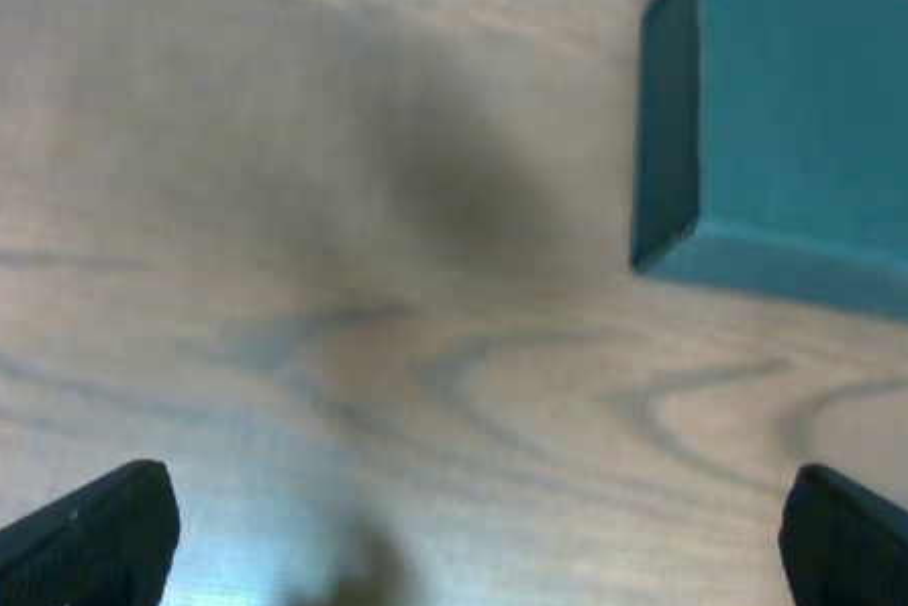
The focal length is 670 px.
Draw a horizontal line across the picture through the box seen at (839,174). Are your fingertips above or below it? below
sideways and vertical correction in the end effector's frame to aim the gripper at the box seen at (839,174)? right by 18.5cm, down by 3.4cm
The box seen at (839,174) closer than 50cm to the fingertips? yep
